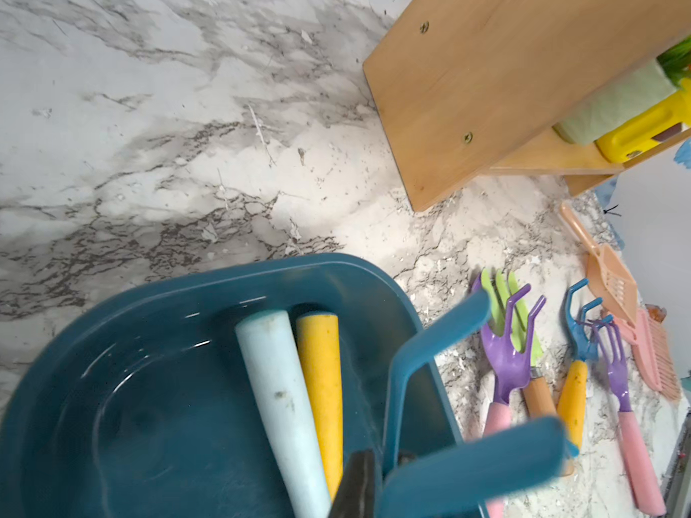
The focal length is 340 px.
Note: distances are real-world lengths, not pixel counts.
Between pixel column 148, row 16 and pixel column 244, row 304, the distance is 20.1 cm.
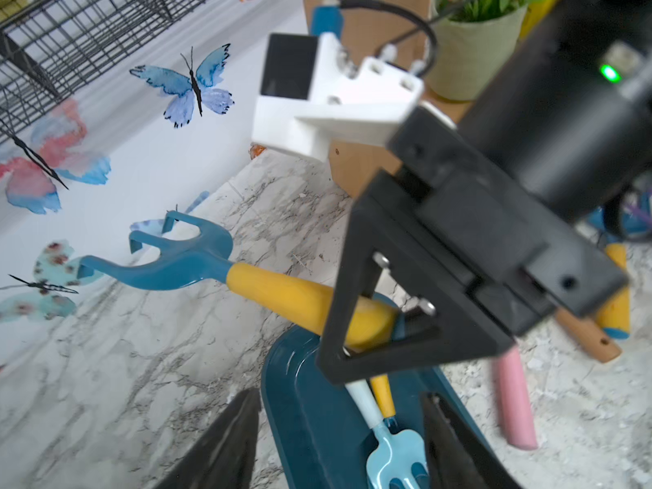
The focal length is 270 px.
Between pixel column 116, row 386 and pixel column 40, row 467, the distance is 11.7 cm.
